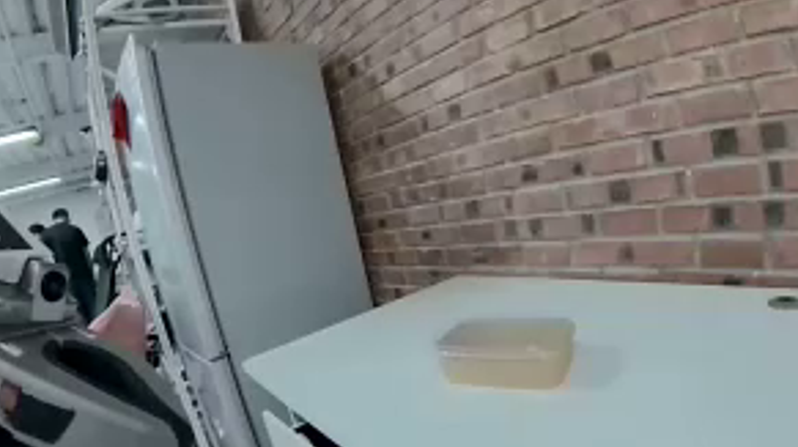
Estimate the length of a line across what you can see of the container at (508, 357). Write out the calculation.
True size: about 15.4 cm
Edges: (440, 355), (571, 355)
Size in pixels = 571 - 440 = 131 px
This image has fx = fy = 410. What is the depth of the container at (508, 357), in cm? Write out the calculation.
Depth = focal length * true size / size in pixels = 410 * 15.4 / 131 = 48.2 cm
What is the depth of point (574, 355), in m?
0.498
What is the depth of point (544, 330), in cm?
51.6
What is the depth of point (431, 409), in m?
0.461
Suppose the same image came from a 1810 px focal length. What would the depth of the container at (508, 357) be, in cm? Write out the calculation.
Depth = focal length * true size / size in pixels = 1810 * 15.4 / 131 = 212.8 cm
